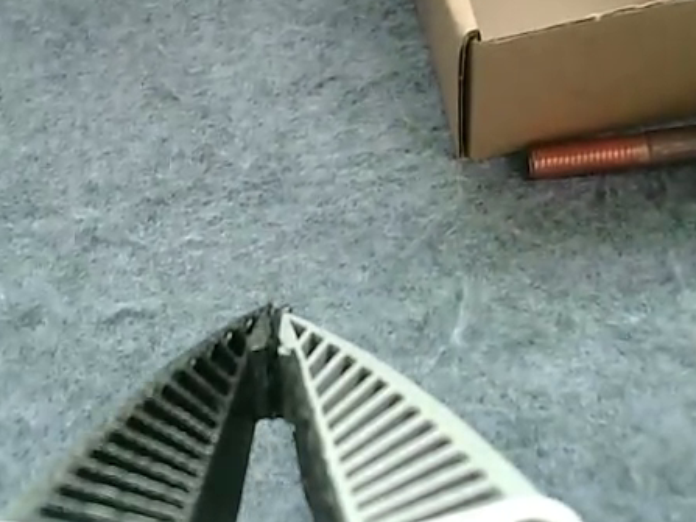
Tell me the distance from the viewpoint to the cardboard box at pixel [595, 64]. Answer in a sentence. Judging by eye, the cardboard box at pixel [595, 64] is 0.165 metres from the camera.
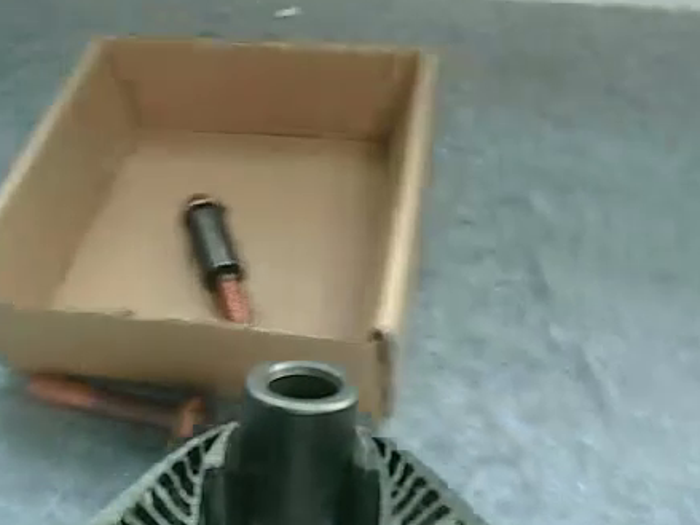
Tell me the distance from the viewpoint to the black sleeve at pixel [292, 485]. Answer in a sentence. Judging by eye, the black sleeve at pixel [292, 485] is 0.107 metres from the camera.
